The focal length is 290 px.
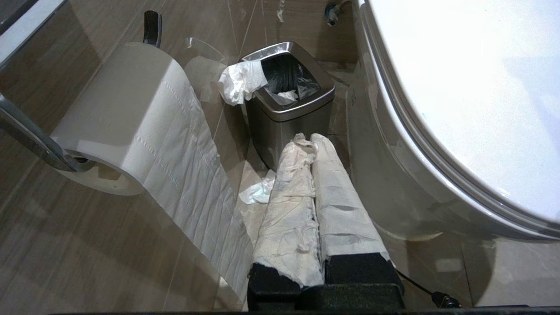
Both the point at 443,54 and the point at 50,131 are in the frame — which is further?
the point at 443,54

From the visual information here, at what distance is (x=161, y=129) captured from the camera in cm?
21.0

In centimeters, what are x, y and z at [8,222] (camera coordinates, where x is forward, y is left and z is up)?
(19.4, 18.9, -4.1)

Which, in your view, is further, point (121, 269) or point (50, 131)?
point (121, 269)

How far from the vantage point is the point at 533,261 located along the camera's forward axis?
27.72 inches

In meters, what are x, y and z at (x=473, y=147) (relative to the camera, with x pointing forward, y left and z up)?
(0.359, -0.243, 0.019)

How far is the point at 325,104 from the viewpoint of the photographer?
646mm

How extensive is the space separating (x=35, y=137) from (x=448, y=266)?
82.6 centimetres

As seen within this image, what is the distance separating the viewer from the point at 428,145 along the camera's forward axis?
38.1cm

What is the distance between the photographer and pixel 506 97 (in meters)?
0.396

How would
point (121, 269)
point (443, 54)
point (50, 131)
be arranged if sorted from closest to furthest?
point (50, 131) < point (121, 269) < point (443, 54)

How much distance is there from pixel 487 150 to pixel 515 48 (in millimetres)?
217

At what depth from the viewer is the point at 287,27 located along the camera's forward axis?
3.386 feet

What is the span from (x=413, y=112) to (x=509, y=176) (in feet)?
0.448

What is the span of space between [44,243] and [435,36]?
57.2 cm

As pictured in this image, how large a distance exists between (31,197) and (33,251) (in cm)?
4.2

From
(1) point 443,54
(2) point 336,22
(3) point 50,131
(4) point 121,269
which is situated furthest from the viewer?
(2) point 336,22

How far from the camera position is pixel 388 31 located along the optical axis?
47.8cm

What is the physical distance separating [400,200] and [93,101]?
54.1 centimetres

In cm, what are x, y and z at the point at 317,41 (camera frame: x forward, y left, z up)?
(106.3, -13.2, 45.4)

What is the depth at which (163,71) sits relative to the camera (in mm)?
211

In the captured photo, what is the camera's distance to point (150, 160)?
0.197m

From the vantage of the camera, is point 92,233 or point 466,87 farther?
point 466,87
